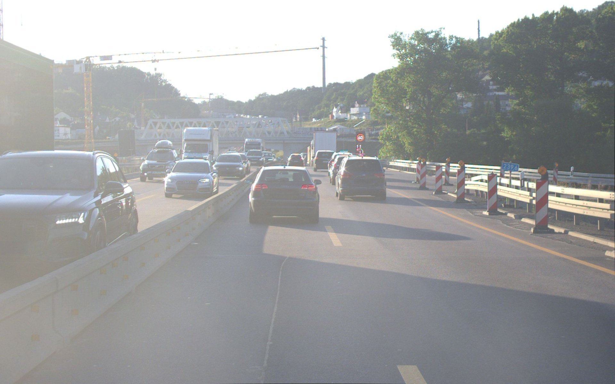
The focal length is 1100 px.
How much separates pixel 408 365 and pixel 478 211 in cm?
2581

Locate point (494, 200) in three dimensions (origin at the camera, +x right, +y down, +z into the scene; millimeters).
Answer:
(6724, 452, 39056)

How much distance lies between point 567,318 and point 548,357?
7.88ft

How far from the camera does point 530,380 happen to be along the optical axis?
8026 mm

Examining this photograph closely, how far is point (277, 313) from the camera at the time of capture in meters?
11.4

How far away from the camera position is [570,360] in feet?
28.8

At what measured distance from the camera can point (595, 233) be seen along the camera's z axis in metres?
23.9

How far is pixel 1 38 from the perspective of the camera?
71.0 ft

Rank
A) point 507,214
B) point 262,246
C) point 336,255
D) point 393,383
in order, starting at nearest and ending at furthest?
1. point 393,383
2. point 336,255
3. point 262,246
4. point 507,214

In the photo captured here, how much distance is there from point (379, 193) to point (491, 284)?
84.2ft

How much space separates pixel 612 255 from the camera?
61.4 ft

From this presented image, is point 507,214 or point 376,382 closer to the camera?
point 376,382

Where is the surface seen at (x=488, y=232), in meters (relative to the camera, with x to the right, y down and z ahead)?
(4.12, 0.98, 24.65)

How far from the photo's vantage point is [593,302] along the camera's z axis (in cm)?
1252

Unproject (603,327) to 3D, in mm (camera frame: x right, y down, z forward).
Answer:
(2873, 1338, 10586)

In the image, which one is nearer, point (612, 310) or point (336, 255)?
point (612, 310)

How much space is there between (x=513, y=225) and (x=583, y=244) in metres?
5.98

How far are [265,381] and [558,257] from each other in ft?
36.9

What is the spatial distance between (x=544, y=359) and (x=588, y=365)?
0.40 meters

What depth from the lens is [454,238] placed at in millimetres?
22301

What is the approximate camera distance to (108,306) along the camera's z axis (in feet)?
35.7

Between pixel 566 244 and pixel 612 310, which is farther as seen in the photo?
pixel 566 244

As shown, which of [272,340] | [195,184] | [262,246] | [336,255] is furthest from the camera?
[195,184]
